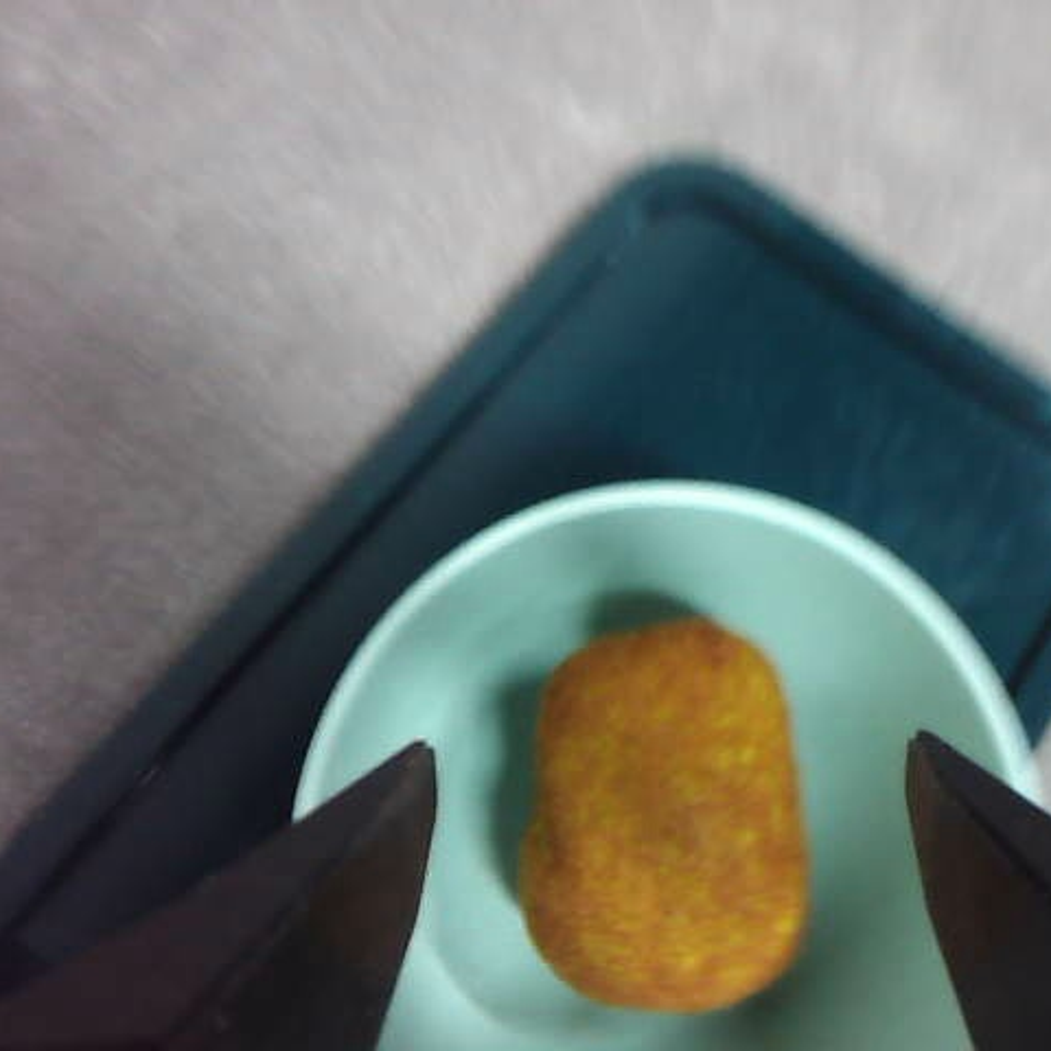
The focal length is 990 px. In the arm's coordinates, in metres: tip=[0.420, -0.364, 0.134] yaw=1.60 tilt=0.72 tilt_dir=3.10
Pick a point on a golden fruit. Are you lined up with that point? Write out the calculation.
Golden fruit: pixel (664, 815)
Where the gripper would land if lowered straight down: (662, 806)
Gap right in the image ~ 0.001 m
Gap up in the image ~ -0.002 m
Image right, in the arm's axes = (cos(yaw), sin(yaw)) = (cos(1.60), sin(1.60)) = (-0.029, 1.000)
Image up, in the arm's axes = (-sin(yaw), cos(yaw)) = (-1.000, -0.029)
Move = gap right * image right + gap up * image up = 0.001 * (-0.029, 1.000) + (-0.002) * (-1.000, -0.029) = (0.002, 0.001) m
New position = tip + move = (0.420, -0.364) + (0.002, 0.001) = (0.422, -0.363) m
Length of the move = sqrt(0.002**2 + 0.001**2) = 0.002 m
Lined up (within 0.02 m)? 0.002 < 0.02, so yes
